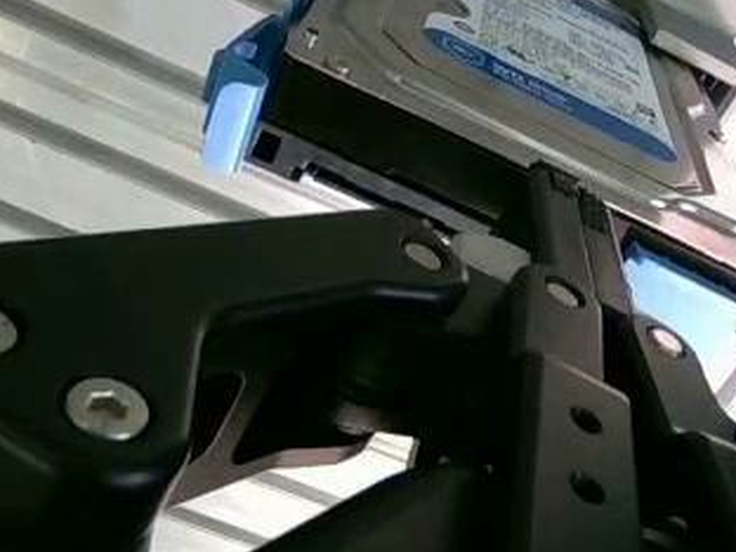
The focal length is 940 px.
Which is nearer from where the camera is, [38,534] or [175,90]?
[38,534]

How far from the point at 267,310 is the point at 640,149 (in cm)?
11.6

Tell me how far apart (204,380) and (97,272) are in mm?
14

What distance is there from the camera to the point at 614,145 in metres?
0.181

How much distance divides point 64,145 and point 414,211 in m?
0.216

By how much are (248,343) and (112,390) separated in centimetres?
2.0

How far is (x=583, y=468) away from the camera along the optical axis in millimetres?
83

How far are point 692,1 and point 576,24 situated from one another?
6.1cm

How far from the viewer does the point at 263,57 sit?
0.530 feet

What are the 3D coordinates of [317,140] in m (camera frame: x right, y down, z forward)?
(-0.008, -0.023, 0.162)

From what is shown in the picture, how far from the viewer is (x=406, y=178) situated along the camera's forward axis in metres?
0.164

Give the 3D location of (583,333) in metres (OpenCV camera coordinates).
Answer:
(0.026, 0.007, 0.110)

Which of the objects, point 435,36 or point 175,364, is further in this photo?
point 435,36

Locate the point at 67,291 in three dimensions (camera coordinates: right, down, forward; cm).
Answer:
(-2.6, 0.1, 8.7)

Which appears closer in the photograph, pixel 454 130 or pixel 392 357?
pixel 392 357

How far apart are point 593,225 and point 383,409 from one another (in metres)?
0.055

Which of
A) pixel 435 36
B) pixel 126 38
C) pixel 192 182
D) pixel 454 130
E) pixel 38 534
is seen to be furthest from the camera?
pixel 192 182

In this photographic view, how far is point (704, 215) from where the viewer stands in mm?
173

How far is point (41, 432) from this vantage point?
72 mm

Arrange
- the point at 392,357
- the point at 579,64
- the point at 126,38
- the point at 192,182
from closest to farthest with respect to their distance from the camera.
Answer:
the point at 392,357 < the point at 579,64 < the point at 126,38 < the point at 192,182

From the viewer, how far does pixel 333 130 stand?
0.529 ft

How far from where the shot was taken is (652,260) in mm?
159

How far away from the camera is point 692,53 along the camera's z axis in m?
0.255
